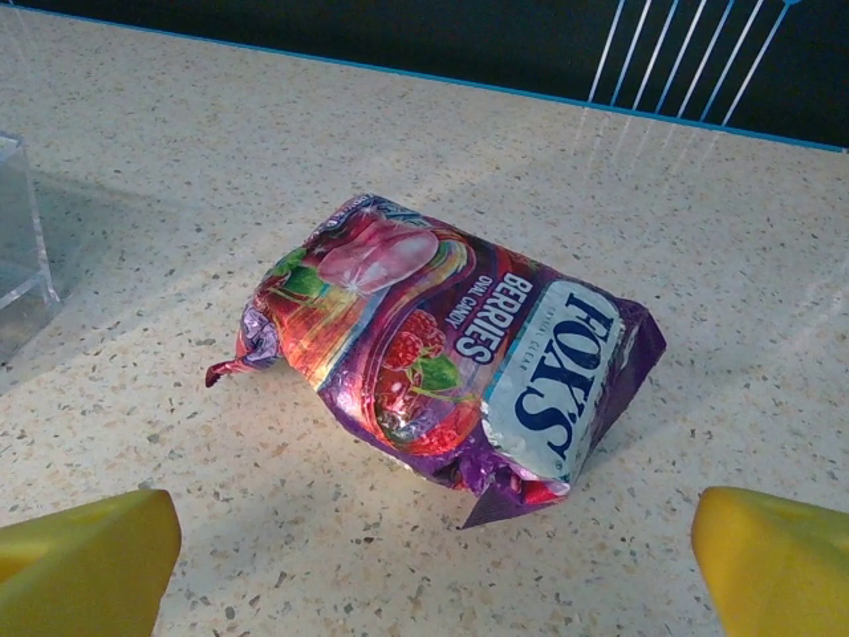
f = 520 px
Depth-wise, along the approach, the purple-pink snack pouch @ (x=451, y=358) lies in front of the fingers by 6 centimetres.
